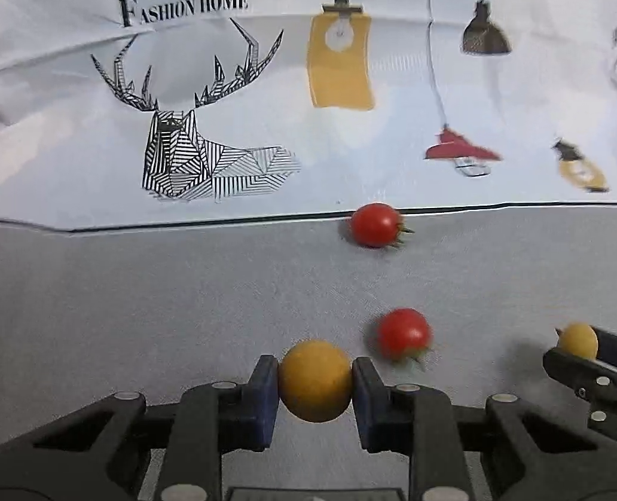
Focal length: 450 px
please estimate depth for the surface at (371, 94)
Answer in cm. 40.9cm.
please estimate depth for the surface at (290, 235)
Answer in cm. 30.6cm.
please estimate depth for the surface at (153, 339)
Answer in cm. 24.6cm.
